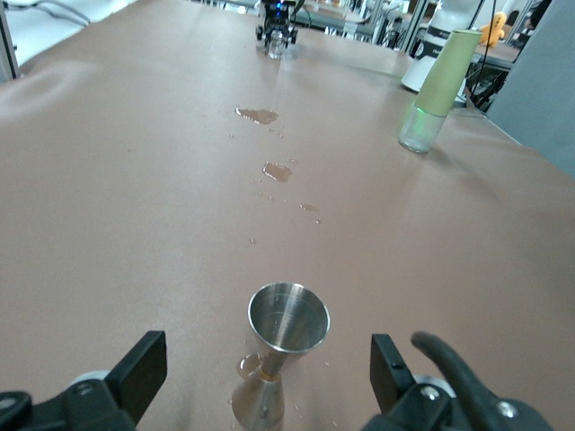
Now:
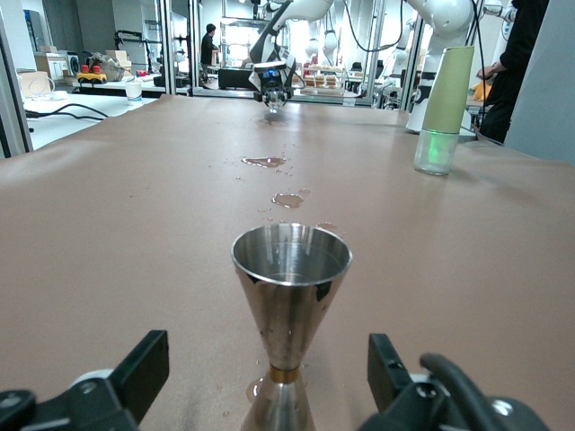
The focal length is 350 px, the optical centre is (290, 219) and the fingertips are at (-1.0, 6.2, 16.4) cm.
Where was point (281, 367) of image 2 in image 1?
[268, 373]
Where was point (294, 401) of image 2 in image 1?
[274, 391]
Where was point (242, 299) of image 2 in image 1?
[234, 282]
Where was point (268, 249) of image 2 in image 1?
[270, 298]
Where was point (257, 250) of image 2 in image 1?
[263, 300]
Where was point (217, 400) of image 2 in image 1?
[213, 372]
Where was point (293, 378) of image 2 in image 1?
[275, 379]
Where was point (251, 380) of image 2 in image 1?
[240, 357]
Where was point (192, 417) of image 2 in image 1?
[191, 386]
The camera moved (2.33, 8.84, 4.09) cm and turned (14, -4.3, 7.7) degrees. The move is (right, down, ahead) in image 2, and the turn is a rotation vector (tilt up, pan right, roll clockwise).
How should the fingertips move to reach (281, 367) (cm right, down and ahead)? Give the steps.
Match in image 1: (268, 373)
Lens distortion: small
With the camera's turn undone = (268, 373) rotated by (-14, 4.3, -7.7) degrees = (323, 490)
Disparity in y = 490 - 367 = 123 px
Pixels from centre = 490 - 219 = 271 px
Depth = (focal length × move down - pixels from centre × move ahead) / disparity = (350 × 8.84 - 271 × 4.09) / 123 = (3094 - 1108.39) / 123 = 1985.61 / 123 = 16.1 cm
Right of the camera = (x - centre x) × depth / focal length = (281 - 290) × 16.1 / 350 = -0.4 cm
Down from the camera = (y - centre y) × depth / focal length = (367 - 219) × 16.1 / 350 = 6.8 cm
Offset = (right, down, depth) - fingertips = (-0.4, 6.8, 16.1) - (-1.0, 6.2, 16.4) = (0.6, 0.6, -0.3) cm
Between the fingers? yes
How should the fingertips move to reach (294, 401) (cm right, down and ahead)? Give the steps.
Match in image 1: (274, 391)
Lens distortion: small
With the camera's turn undone = (274, 391) rotated by (-14, 4.3, -7.7) degrees = (334, 514)
Disparity in y = 514 - 401 = 113 px
Pixels from centre = 514 - 219 = 295 px
Depth = (focal length × move down - pixels from centre × move ahead) / disparity = (350 × 8.84 - 295 × 4.09) / 113 = (3094 - 1206.55) / 113 = 1887.45 / 113 = 16.7 cm
Right of the camera = (x - centre x) × depth / focal length = (294 - 290) × 16.7 / 350 = 0.2 cm
Down from the camera = (y - centre y) × depth / focal length = (401 - 219) × 16.7 / 350 = 8.7 cm
Offset = (right, down, depth) - fingertips = (0.2, 8.7, 16.7) - (-1.0, 6.2, 16.4) = (1.2, 2.5, 0.3) cm
Between the fingers? no
